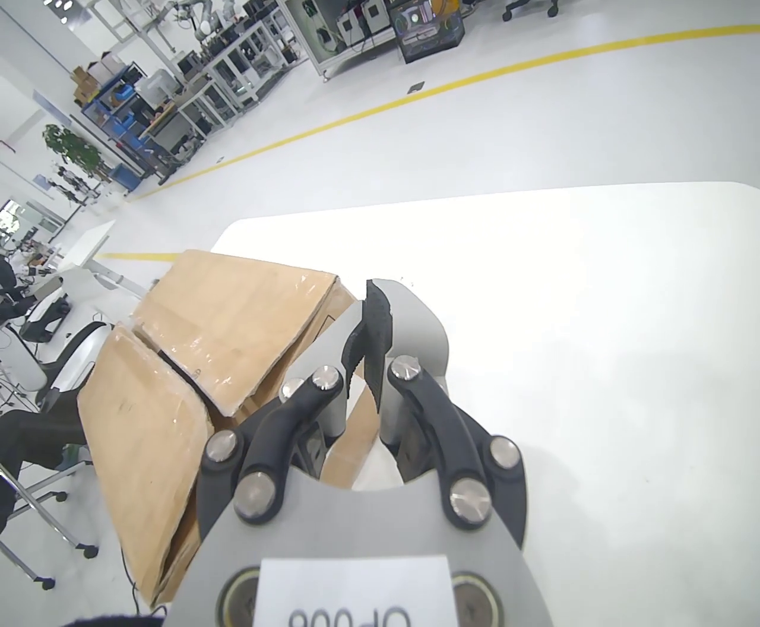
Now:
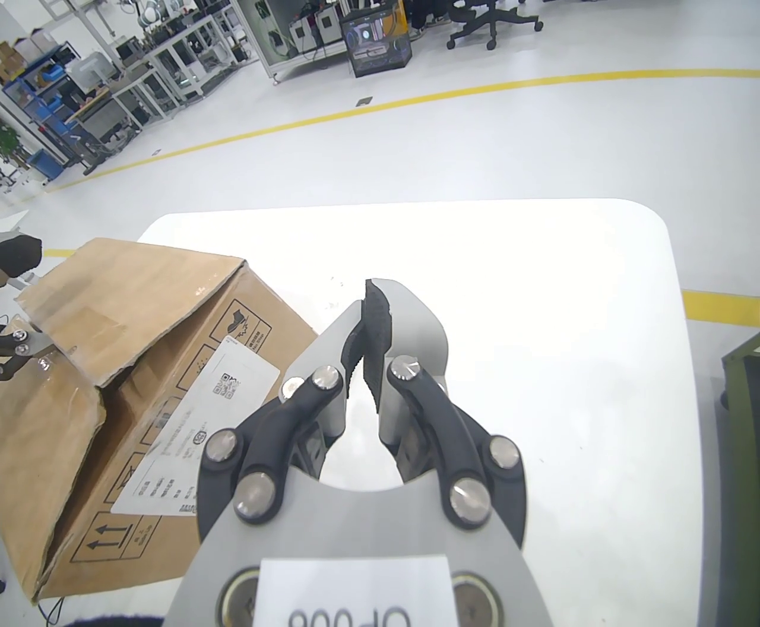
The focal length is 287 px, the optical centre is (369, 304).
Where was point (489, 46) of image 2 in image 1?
[550, 13]
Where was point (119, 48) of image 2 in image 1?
[180, 64]
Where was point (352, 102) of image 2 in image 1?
[403, 90]
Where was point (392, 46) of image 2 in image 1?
[443, 26]
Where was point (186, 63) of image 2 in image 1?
[241, 70]
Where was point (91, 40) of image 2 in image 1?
[154, 58]
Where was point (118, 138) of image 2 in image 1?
[186, 149]
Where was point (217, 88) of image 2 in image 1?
[271, 91]
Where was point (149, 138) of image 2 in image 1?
[213, 147]
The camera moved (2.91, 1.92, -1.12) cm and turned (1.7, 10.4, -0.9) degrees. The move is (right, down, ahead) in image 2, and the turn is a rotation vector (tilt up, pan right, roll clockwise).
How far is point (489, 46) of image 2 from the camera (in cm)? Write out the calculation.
Same point in image 1: (550, 13)
Lens distortion: too large to triangulate
Depth ≈ 190.5 cm
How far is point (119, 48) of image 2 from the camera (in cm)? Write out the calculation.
Same point in image 1: (180, 64)
Lens distortion: too large to triangulate
Depth ≈ 403.5 cm
